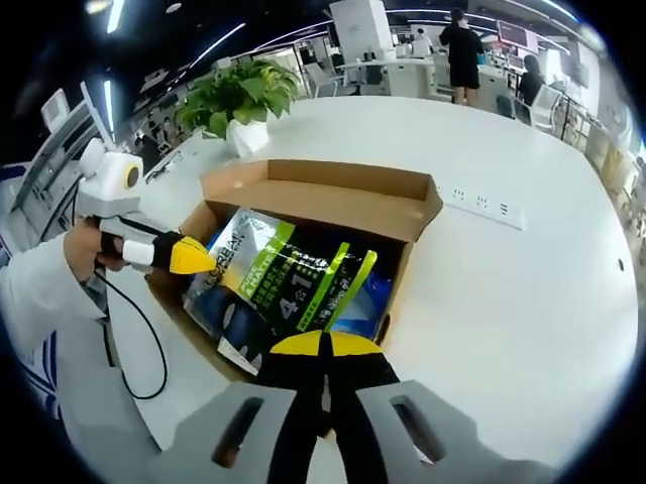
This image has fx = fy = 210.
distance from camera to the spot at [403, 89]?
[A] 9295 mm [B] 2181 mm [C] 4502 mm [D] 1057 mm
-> [B]
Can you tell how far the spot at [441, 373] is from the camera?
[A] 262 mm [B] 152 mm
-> [B]
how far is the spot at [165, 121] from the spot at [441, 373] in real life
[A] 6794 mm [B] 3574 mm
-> [A]
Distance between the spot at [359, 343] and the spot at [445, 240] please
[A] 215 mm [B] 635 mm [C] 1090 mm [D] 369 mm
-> [A]
